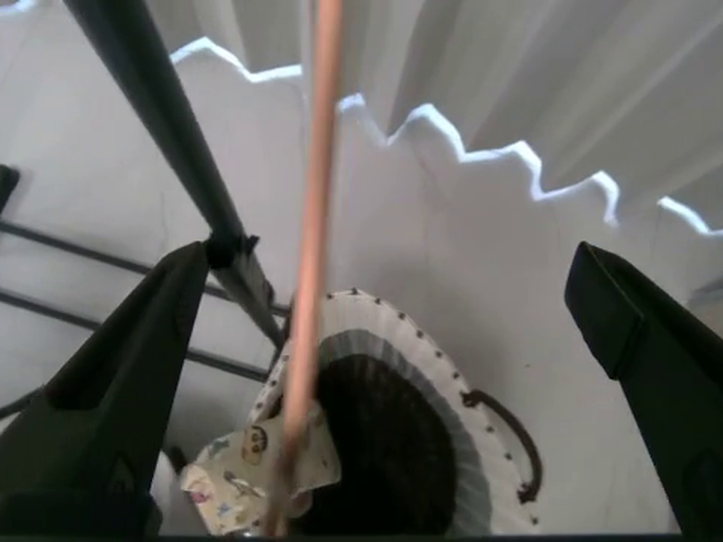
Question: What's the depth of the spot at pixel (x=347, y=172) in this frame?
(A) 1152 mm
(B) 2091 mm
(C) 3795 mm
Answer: (A)

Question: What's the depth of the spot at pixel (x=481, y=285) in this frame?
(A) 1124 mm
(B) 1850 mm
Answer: (A)

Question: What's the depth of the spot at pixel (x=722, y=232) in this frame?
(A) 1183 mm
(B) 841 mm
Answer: (A)

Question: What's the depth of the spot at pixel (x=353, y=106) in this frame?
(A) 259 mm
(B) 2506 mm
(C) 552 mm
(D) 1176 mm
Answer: (D)

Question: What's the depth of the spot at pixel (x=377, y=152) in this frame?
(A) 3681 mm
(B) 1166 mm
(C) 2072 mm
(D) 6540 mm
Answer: (B)

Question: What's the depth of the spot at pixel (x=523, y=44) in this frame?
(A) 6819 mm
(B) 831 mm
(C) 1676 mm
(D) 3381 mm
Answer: (B)

